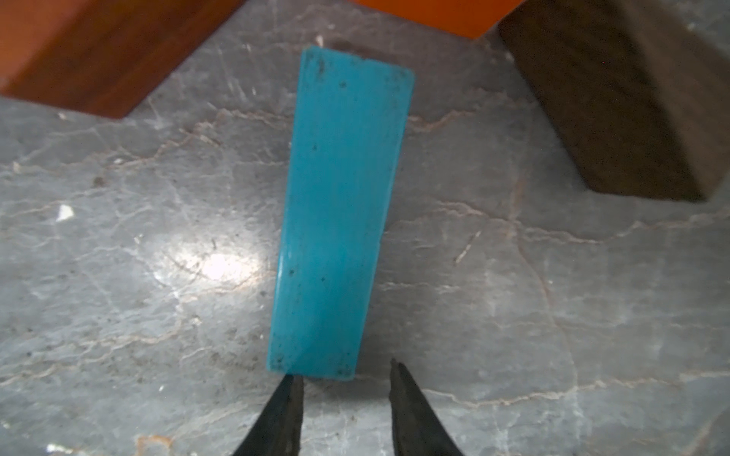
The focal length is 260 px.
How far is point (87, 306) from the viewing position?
8.8 centimetres

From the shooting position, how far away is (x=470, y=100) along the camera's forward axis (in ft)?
0.269

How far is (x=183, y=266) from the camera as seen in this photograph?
8.8 centimetres

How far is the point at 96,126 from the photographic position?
0.249ft

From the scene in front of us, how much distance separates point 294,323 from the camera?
80 millimetres

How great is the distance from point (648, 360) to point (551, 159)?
0.102 m

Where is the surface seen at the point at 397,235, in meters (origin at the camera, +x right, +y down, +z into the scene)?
(0.016, 0.002, 0.091)

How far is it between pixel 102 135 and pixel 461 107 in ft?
0.364

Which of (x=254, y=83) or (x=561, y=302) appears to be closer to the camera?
(x=254, y=83)

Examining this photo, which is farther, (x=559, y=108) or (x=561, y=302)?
(x=561, y=302)

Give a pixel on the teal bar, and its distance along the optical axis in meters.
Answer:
(340, 213), 0.072 meters

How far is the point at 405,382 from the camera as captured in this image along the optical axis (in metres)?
0.080

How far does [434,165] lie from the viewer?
0.283 ft

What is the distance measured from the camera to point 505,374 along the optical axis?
109 mm

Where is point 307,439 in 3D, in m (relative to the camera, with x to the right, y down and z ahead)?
(-0.019, 0.084, 0.109)

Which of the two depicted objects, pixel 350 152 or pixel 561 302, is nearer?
pixel 350 152

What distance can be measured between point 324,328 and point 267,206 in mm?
41
